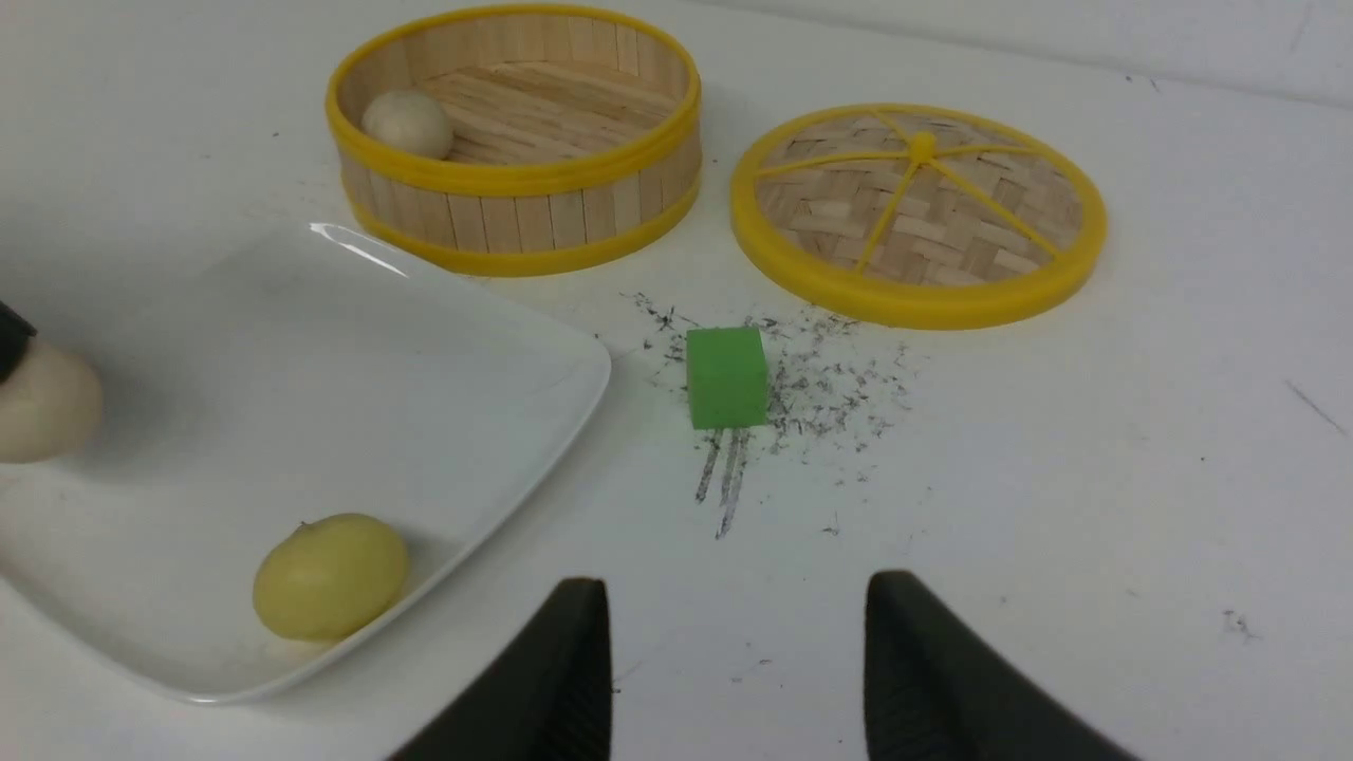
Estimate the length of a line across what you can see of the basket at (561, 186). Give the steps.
True span ≈ 20.2 cm
Edge pixels: (339, 147), (699, 132)
Span in the image = sqrt((699 - 339)^2 + (147 - 132)^2) = 360 px
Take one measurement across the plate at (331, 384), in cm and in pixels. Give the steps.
True span ≈ 24.1 cm
Edge pixels: (106, 661), (440, 269)
Span in the image = sqrt((440 - 106)^2 + (661 - 269)^2) = 515 px
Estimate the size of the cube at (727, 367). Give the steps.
True span ≈ 4.7 cm
Edge pixels: (725, 327), (730, 427)
Span in the image = sqrt((730 - 725)^2 + (427 - 327)^2) = 100 px
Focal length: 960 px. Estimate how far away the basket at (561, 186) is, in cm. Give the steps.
Distance from the camera = focal length * true span / span in the image = 960 * 20.2 / 360 = 53.9 cm
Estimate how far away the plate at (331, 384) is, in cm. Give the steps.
Distance from the camera = focal length * true span / span in the image = 960 * 24.1 / 515 = 44.9 cm
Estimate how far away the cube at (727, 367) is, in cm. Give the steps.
Distance from the camera = focal length * true span / span in the image = 960 * 4.7 / 100 = 45.1 cm
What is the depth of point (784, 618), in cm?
37.9
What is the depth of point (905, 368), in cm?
48.9
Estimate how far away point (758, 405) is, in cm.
44.8
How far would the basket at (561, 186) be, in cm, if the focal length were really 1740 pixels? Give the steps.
Distance from the camera = focal length * true span / span in the image = 1740 * 20.2 / 360 = 97.6 cm
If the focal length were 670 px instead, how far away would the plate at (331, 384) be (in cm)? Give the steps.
Distance from the camera = focal length * true span / span in the image = 670 * 24.1 / 515 = 31.4 cm
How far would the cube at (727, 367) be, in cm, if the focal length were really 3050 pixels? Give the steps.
Distance from the camera = focal length * true span / span in the image = 3050 * 4.7 / 100 = 143.3 cm
